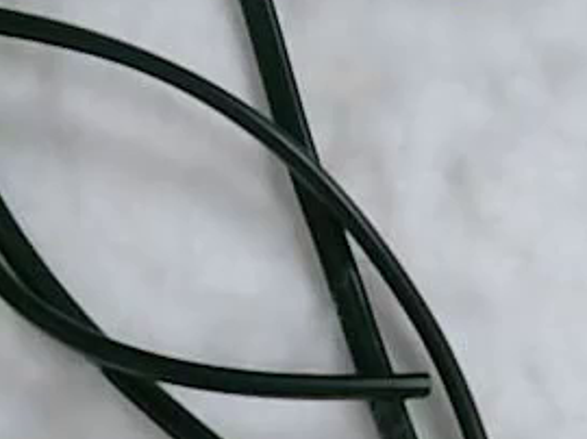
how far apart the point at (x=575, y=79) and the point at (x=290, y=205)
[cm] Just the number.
5.5
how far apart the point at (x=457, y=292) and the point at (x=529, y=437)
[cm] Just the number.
2.7
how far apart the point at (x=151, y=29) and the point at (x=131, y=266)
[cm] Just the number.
4.2
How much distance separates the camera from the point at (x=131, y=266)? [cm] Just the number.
16.7
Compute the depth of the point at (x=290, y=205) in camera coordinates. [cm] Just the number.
17.1
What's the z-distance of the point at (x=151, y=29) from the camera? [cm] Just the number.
17.5
